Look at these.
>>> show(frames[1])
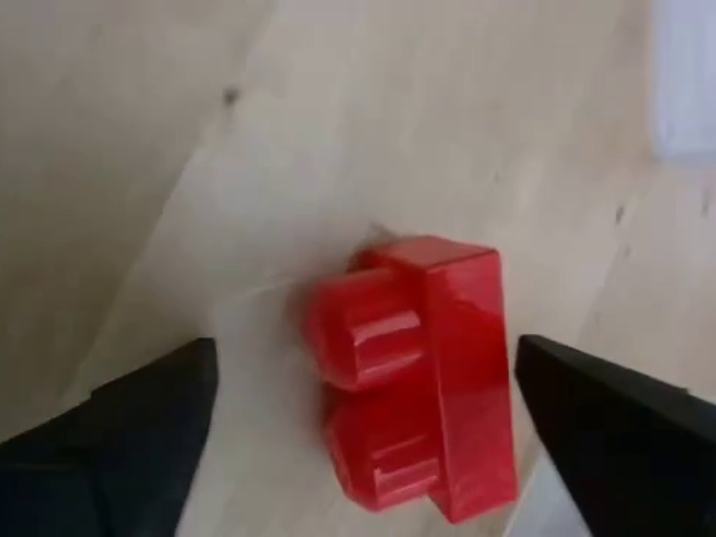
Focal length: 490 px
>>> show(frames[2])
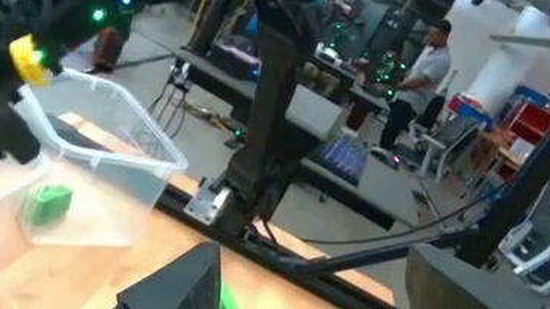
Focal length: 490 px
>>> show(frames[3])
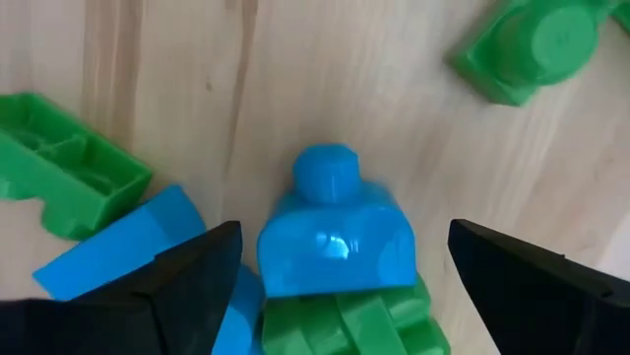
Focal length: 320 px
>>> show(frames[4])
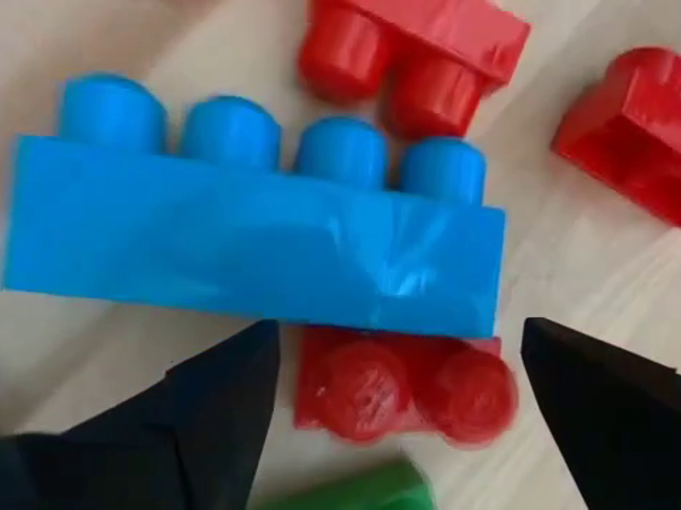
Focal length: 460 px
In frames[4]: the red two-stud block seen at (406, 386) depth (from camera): 124 mm
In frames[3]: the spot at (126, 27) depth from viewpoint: 135 mm
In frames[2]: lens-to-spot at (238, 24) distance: 1343 mm
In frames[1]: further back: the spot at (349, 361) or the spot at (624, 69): The spot at (624, 69)
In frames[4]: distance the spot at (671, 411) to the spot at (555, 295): 111 mm
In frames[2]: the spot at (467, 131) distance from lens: 4888 mm
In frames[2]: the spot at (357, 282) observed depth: 954 mm
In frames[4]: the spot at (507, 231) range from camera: 161 mm
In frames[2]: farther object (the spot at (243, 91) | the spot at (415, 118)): The spot at (415, 118)
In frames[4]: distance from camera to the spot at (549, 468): 162 mm
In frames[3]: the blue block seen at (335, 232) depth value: 108 mm
